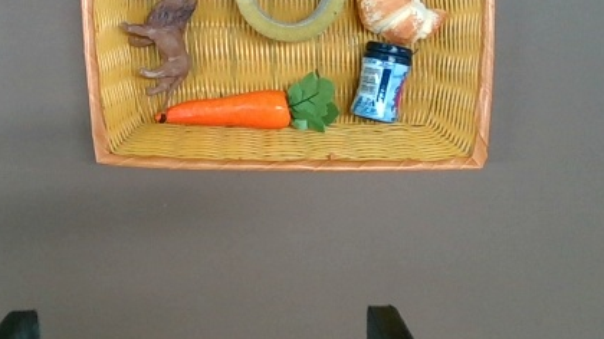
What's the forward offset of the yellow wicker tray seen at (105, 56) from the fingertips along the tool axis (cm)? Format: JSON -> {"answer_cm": 40.1}
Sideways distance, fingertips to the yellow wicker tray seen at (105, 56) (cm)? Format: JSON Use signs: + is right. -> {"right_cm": -12.1}
